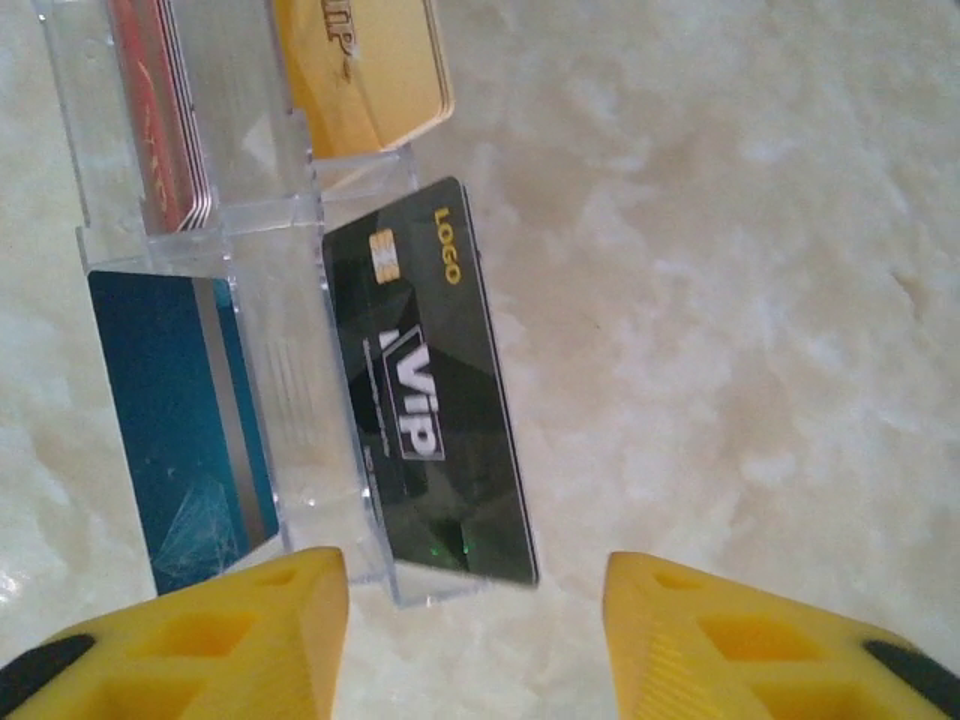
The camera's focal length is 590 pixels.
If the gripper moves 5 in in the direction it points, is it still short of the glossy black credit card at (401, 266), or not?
No.

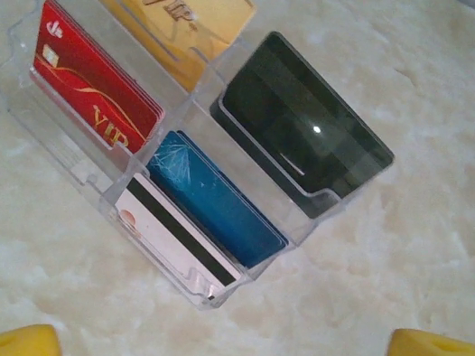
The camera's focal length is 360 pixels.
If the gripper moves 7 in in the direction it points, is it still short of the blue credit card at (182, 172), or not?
No.

